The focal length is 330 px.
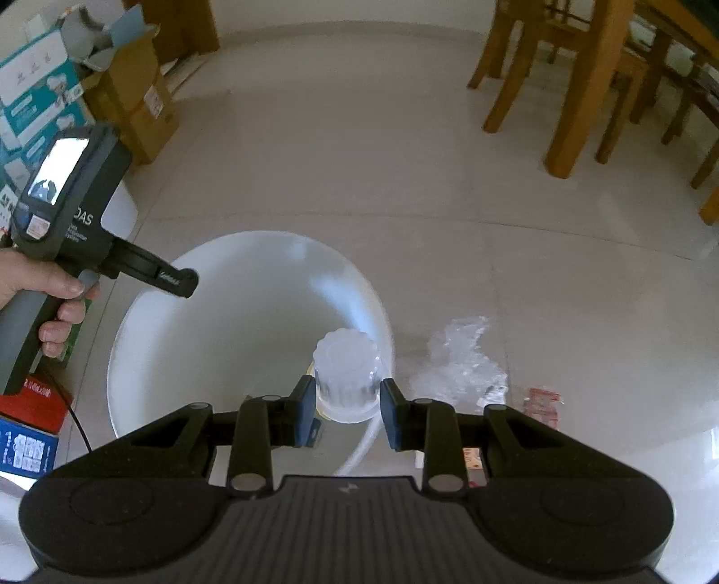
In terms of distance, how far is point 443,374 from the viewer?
41.2 centimetres

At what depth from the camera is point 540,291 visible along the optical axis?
0.53 meters

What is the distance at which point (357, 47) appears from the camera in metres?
1.04

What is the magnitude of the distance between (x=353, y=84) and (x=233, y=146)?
0.43 meters

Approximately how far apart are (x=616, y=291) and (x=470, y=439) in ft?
2.23

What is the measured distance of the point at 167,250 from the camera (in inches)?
23.13

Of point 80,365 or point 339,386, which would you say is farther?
point 80,365

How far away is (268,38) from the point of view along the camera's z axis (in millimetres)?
1200

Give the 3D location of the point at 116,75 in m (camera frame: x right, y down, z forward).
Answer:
(-0.552, -0.549, 0.488)

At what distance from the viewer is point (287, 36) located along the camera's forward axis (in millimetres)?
1194

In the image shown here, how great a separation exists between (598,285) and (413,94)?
72.3cm

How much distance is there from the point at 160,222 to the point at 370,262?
47.0 centimetres

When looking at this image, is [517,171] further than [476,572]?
Yes

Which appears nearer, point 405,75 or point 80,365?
point 80,365

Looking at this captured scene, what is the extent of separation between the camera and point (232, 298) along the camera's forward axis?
0.33 m

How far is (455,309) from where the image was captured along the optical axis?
510mm

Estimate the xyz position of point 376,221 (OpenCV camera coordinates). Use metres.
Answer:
(0.049, -0.156, 0.592)
